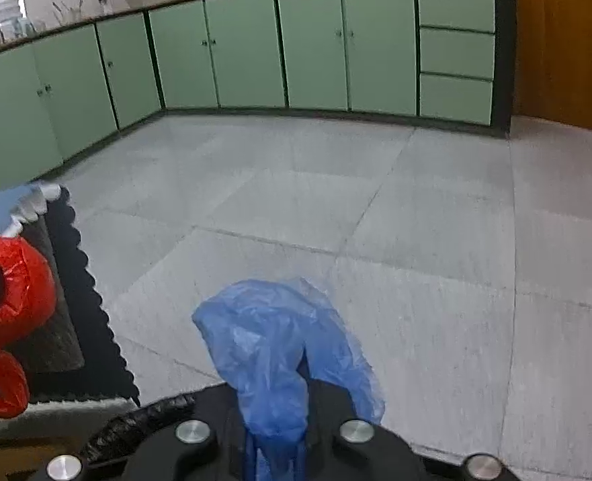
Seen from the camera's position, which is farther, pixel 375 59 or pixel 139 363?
pixel 375 59

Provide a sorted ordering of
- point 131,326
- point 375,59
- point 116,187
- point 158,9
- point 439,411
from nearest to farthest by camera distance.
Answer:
point 439,411, point 131,326, point 116,187, point 375,59, point 158,9

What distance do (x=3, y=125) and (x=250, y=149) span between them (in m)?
1.23

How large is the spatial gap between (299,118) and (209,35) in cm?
73.2

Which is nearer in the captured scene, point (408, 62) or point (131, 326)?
point (131, 326)

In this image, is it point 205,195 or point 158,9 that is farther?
point 158,9

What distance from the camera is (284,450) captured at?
88 mm

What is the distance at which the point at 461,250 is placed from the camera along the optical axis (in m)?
1.09

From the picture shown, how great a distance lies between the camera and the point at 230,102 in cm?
234.4

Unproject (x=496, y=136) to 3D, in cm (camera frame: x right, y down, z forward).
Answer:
(98.8, -51.2, 181.4)

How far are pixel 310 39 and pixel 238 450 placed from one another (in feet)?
7.02

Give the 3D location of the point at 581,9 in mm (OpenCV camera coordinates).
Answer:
(1610, -1293, 1608)

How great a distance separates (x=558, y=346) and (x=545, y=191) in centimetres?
79.0

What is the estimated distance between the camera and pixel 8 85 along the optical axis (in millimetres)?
1521

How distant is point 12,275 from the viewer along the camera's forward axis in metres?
0.13

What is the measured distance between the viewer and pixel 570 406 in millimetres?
633

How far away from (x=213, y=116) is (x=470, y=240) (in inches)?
71.38

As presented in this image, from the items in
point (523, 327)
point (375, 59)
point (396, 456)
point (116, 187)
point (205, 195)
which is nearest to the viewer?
point (396, 456)

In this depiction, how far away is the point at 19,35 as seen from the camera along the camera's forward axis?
188.3 cm

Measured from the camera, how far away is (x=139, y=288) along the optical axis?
1.07 meters

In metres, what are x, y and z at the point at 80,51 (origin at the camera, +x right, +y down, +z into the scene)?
(-1.156, -1.049, 1.859)

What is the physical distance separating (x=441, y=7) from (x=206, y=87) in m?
1.44

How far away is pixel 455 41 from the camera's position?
163.7cm
